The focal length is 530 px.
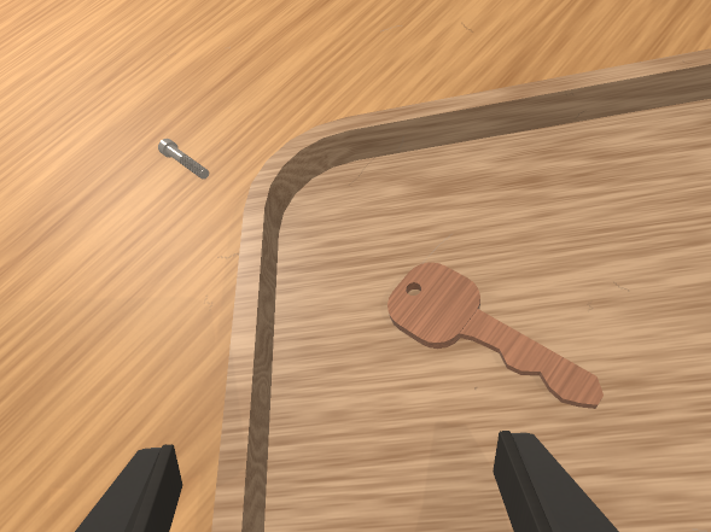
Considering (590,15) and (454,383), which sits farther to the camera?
(590,15)

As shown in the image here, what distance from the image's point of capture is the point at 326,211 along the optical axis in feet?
0.534

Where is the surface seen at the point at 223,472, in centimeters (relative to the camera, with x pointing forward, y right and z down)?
(11.1, -2.8, 4.4)

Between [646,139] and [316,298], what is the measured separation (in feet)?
0.349

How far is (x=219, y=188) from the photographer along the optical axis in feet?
0.597

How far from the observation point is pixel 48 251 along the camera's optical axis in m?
0.181

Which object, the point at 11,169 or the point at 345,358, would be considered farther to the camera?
the point at 11,169

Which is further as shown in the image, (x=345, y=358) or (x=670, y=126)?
(x=670, y=126)

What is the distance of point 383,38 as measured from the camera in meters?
0.211

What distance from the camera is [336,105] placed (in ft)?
0.637

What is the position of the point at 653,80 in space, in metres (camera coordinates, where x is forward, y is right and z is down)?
(0.151, 0.085, -0.053)

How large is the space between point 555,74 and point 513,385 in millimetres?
115

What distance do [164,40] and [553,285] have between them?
209 mm

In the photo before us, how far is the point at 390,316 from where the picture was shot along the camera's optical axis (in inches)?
5.34

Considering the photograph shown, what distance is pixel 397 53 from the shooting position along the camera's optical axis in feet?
0.669

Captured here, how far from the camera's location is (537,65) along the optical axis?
185 mm

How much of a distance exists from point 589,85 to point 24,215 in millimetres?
198
